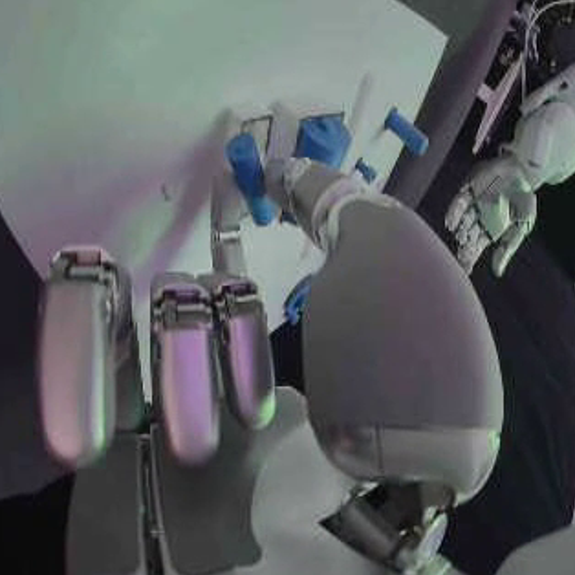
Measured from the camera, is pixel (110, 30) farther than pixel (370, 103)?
No

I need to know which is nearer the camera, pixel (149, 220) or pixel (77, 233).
It looks like pixel (77, 233) is nearer.

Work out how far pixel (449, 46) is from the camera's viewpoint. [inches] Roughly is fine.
Its depth is about 8 inches.

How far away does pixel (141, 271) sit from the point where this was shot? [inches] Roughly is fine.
5 inches.

